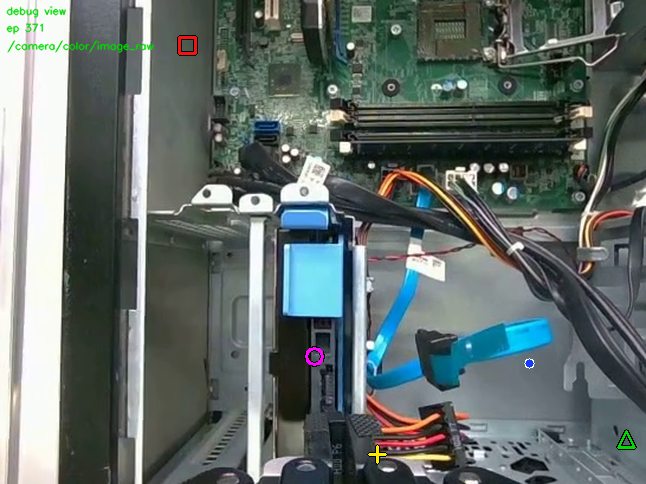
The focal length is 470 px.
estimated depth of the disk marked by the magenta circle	17.1 cm
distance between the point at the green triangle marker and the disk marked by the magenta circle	20.9 cm
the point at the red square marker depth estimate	26.3 cm
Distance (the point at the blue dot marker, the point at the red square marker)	29.2 cm
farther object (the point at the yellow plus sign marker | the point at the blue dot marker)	The point at the blue dot marker
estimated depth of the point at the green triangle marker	26.3 cm
